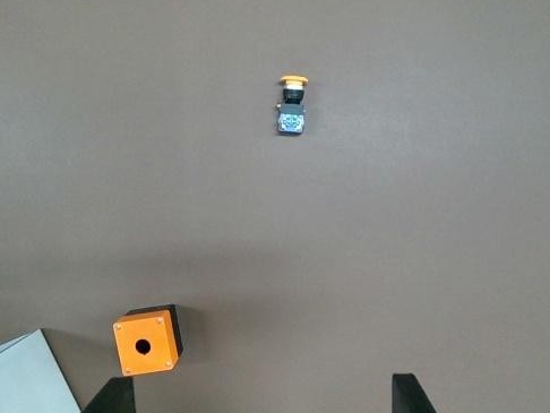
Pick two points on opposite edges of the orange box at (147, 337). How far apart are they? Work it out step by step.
Actual span ~ 8.9 cm
Endpoints: (142, 309), (154, 371)
Apparent span = sqrt((154 - 142)**2 + (371 - 309)**2) = 63 px
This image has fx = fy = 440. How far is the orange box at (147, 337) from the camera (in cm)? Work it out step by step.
Depth = focal length * actual span / apparent span = 440 * 8.9 / 63 = 62.2 cm
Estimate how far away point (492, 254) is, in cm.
65.8
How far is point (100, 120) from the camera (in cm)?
63.5
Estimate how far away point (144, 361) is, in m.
0.61
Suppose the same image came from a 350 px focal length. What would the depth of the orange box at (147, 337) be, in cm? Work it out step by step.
Depth = focal length * actual span / apparent span = 350 * 8.9 / 63 = 49.4 cm
